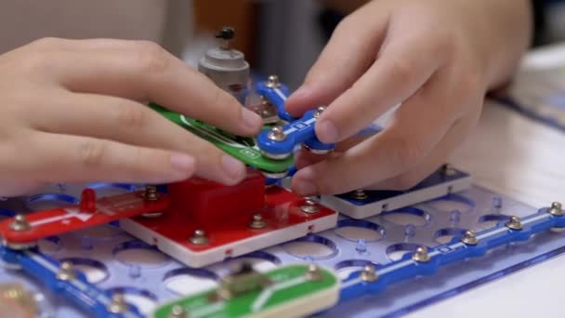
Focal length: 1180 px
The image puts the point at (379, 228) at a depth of 17.7 inches.
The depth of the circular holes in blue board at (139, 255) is 16.2 inches.
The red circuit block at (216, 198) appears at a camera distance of 16.5 inches.
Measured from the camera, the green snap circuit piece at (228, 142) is 16.8 inches away.
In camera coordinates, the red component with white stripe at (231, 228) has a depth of 16.5 inches.
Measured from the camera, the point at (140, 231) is 16.3 inches away.
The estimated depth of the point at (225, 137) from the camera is 16.9 inches.
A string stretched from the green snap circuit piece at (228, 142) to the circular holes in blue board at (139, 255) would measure 2.0 inches.
